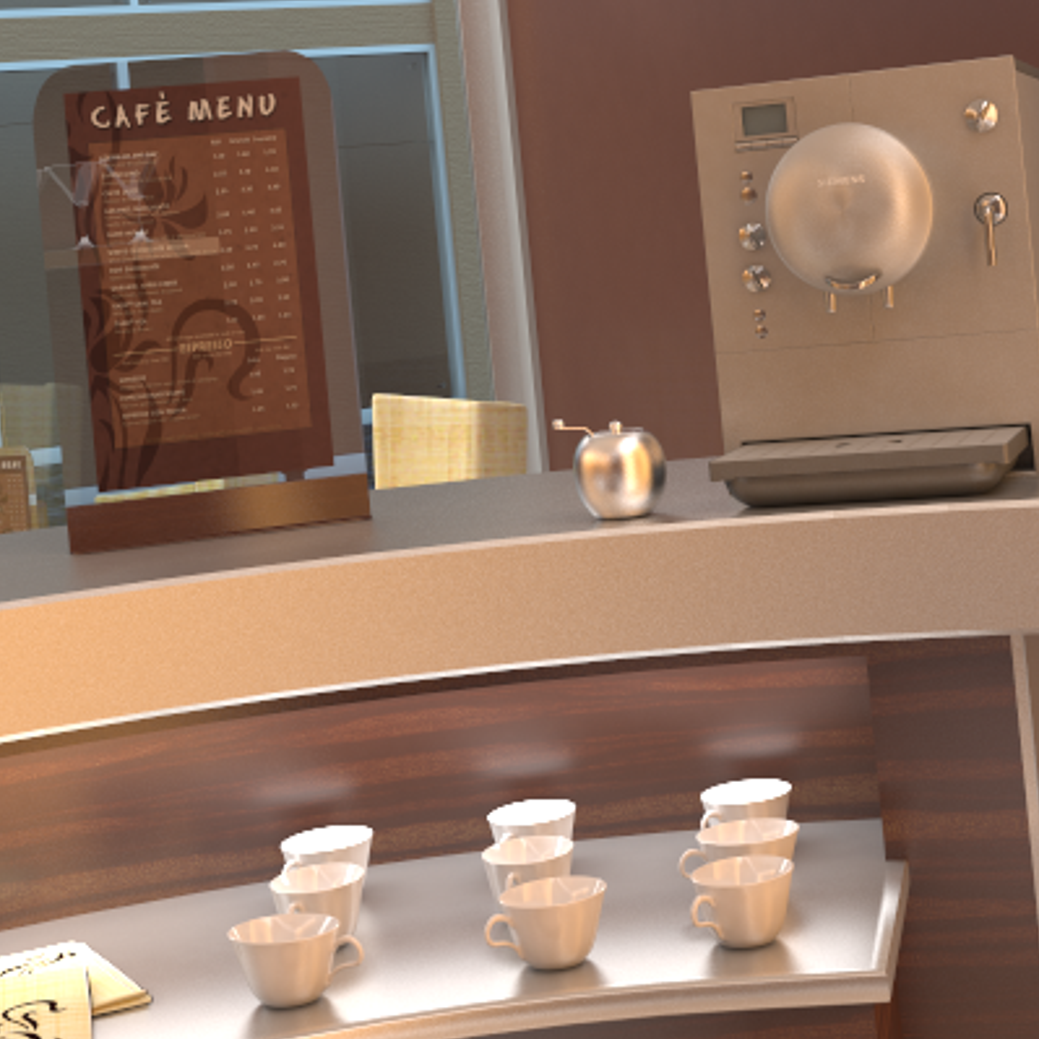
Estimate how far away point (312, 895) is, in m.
1.687
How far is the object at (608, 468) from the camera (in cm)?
185.3
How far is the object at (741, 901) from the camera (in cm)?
162.5
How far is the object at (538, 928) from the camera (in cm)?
161.7
